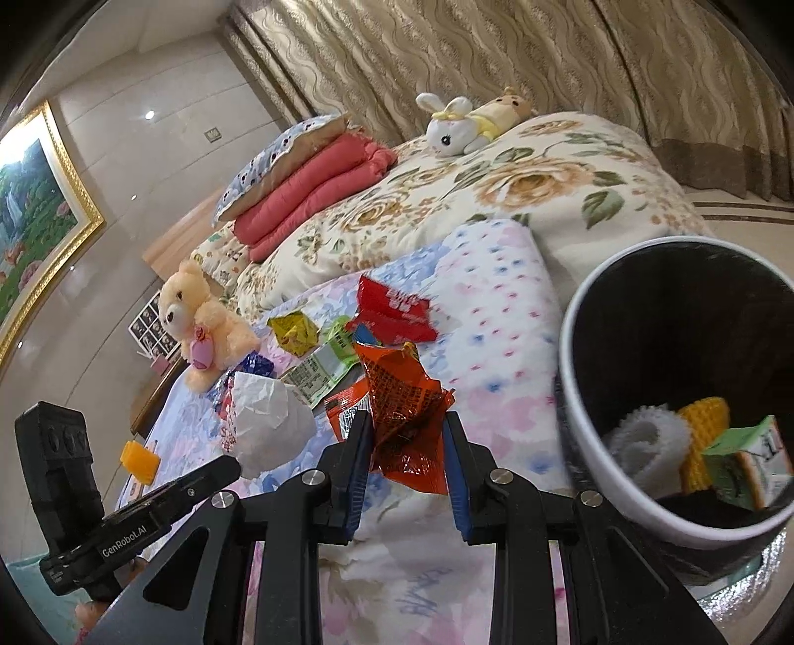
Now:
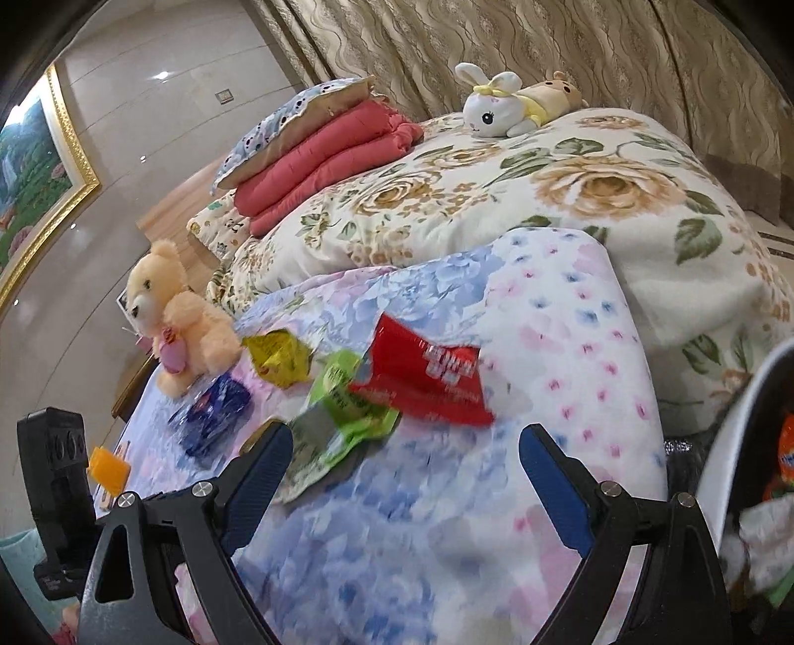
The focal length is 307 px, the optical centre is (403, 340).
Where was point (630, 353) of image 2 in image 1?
[529, 285]
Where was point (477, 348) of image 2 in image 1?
[428, 300]
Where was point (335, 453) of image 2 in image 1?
[339, 376]
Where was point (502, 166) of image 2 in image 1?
[455, 181]
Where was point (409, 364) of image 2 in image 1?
[380, 301]
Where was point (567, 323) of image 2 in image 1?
[486, 276]
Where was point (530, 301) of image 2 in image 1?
[464, 269]
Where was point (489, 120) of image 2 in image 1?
[447, 142]
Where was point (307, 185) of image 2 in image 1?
[299, 213]
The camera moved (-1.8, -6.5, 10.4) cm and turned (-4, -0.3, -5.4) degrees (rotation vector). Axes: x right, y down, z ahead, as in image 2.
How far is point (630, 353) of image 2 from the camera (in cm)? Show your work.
Same point in image 1: (529, 285)
Lens distortion: too large to triangulate
Depth by eye ~ 15.0 cm
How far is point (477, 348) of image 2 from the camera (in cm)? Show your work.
Same point in image 1: (428, 300)
Lens distortion: small
Corrected for the turn = (428, 300) rotated by (4, 0.3, 5.4) degrees = (435, 281)
Shift in y = 281 - 348 = -67 px
Pixels from centre = 281 - 340 = -59 px
Depth = (focal length * move down - pixels from centre * move ahead) / shift = (307 * (-6.5) - (-59) * 10.4) / (-67) = (-1995.5 - (-613.6)) / (-67) = -1381.9 / (-67) = 20.6 cm
